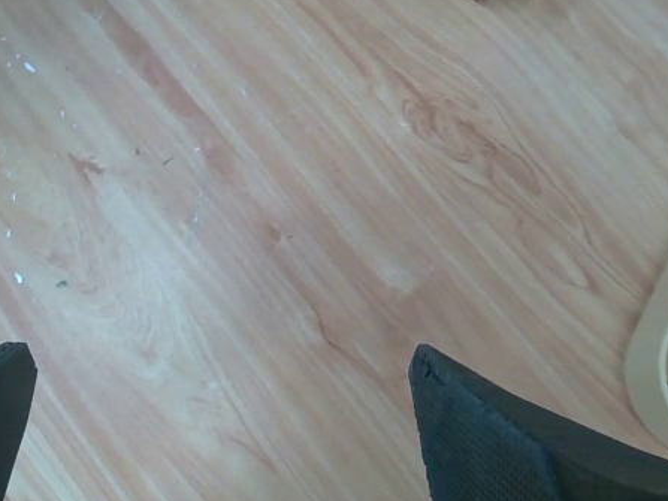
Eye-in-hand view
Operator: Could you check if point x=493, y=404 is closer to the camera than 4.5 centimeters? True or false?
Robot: False
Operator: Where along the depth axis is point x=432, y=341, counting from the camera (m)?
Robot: 0.323 meters
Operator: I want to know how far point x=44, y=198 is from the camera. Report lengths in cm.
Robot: 33.8 centimeters
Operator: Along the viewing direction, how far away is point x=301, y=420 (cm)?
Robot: 31.3 centimeters
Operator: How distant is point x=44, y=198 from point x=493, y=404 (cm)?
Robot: 30.0 centimeters
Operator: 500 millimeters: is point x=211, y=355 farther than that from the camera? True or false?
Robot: False
